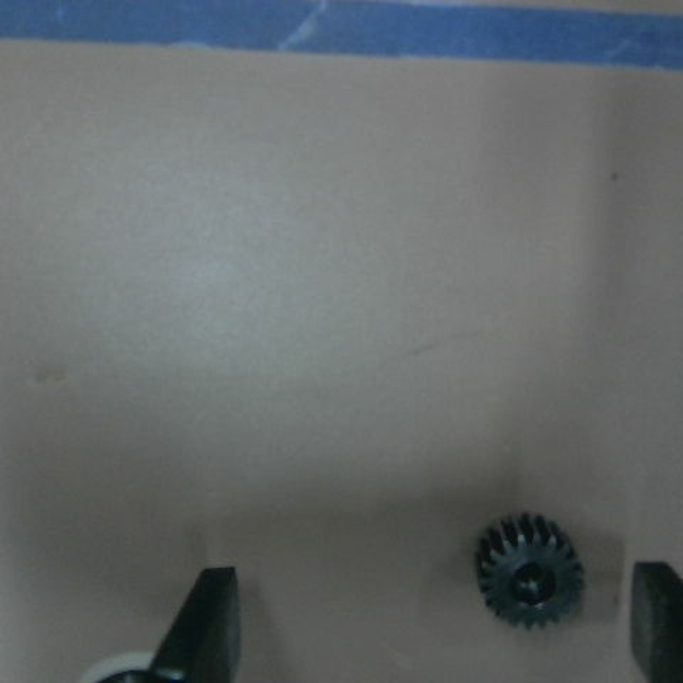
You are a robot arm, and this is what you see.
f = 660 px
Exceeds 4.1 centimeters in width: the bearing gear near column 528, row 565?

No.

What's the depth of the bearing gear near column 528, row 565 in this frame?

Approximately 14.1 centimeters.

